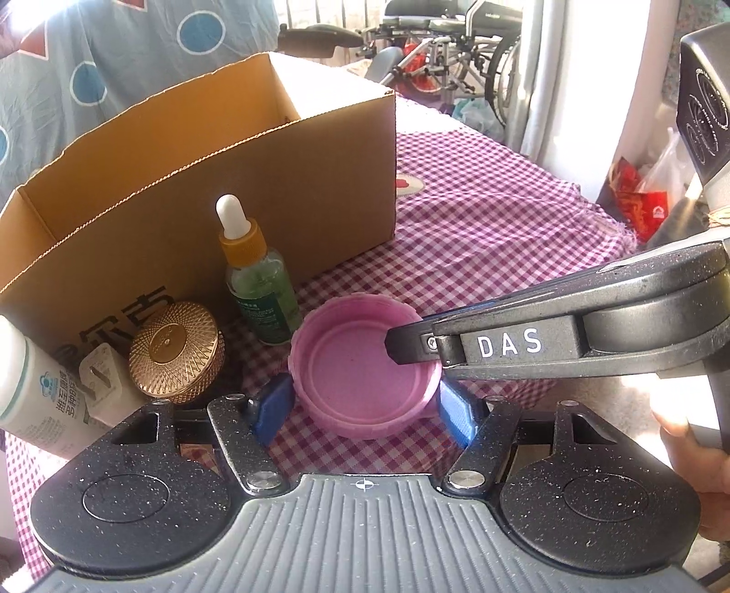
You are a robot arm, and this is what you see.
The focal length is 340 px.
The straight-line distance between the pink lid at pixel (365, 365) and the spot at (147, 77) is 1536 mm.
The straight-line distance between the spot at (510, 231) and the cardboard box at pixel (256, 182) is 190 mm.
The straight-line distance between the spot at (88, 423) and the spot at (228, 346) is 100 mm.
